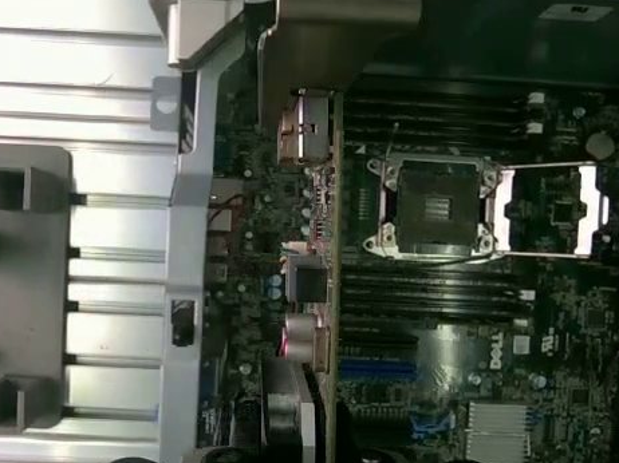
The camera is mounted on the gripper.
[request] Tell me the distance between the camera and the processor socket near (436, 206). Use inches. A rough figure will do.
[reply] Around 15 inches
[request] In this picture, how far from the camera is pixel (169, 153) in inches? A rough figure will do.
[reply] Around 15 inches
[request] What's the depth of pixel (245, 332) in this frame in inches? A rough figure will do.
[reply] Around 14 inches
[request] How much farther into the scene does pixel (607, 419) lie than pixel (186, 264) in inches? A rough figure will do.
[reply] Around 7 inches
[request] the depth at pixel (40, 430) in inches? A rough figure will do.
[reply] Around 15 inches
